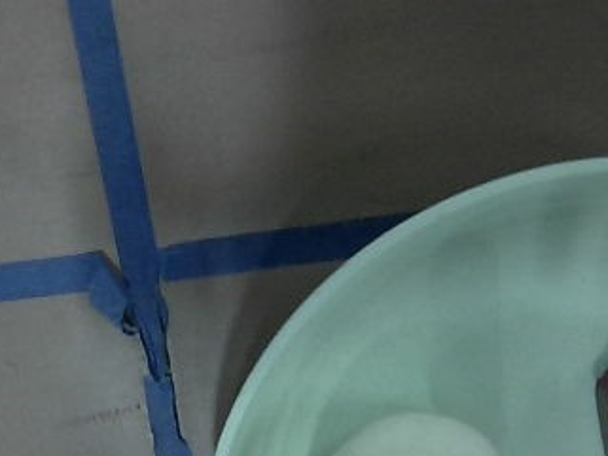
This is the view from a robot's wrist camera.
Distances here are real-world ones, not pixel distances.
* **Euclidean pixel (12, 156)–pixel (436, 105):** 104 mm.
* **pixel (483, 453) depth:** 219 mm.
* **pixel (489, 72) depth (from camera):** 218 mm.
* **camera range to pixel (258, 453):** 222 mm.
* **sensor-to-pixel (12, 156) distance:** 214 mm.
* **distance pixel (489, 72) to pixel (590, 167):** 37 mm.
* **range to pixel (57, 23):** 207 mm.
